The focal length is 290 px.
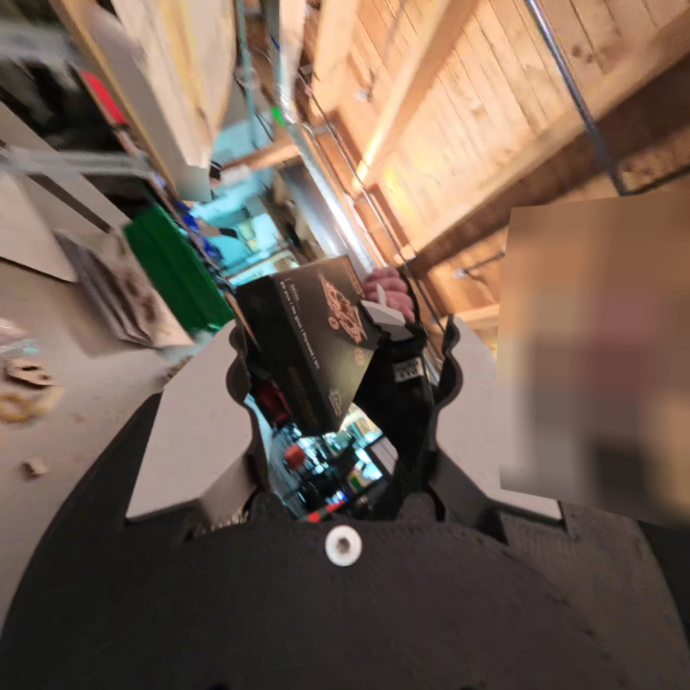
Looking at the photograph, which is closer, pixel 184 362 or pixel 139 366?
pixel 139 366

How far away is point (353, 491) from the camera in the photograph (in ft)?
10.98

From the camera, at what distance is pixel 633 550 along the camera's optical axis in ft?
0.17

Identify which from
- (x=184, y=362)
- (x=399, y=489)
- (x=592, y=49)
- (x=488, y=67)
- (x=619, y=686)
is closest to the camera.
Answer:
(x=619, y=686)

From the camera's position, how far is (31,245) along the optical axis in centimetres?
28.8

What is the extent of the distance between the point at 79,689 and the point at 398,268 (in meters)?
5.02

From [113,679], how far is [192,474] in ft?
0.10

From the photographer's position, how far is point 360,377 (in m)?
0.21

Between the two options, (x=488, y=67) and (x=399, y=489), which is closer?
(x=399, y=489)

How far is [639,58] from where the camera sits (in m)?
1.44

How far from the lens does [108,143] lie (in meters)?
2.04

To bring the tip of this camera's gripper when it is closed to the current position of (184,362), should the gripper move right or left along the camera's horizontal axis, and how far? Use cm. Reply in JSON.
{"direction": "left", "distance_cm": 29.6}

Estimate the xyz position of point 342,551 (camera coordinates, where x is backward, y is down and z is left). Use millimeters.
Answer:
(-52, 37, 0)

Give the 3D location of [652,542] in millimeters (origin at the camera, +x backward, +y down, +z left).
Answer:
(-223, 152, -237)

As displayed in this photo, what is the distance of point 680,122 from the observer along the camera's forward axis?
5.514 feet

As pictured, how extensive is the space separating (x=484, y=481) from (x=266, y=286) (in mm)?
127

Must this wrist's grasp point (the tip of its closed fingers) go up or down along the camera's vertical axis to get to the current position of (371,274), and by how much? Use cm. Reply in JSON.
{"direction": "up", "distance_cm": 7.8}

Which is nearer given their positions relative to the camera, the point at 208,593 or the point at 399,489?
the point at 208,593

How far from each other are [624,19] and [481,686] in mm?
2958

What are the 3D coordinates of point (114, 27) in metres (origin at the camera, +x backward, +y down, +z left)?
(-0.171, -0.187, 0.136)

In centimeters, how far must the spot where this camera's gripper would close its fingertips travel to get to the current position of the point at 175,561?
11.9

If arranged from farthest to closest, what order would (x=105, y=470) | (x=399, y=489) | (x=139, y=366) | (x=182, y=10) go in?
(x=399, y=489), (x=139, y=366), (x=182, y=10), (x=105, y=470)

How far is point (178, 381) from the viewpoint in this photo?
9.0 cm

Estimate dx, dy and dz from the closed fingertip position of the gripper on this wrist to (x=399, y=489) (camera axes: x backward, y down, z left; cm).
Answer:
(-29.0, 23.6, -8.3)

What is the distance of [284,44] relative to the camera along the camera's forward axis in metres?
3.28

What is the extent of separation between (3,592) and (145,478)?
0.472 ft

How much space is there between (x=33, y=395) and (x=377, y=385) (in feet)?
1.09
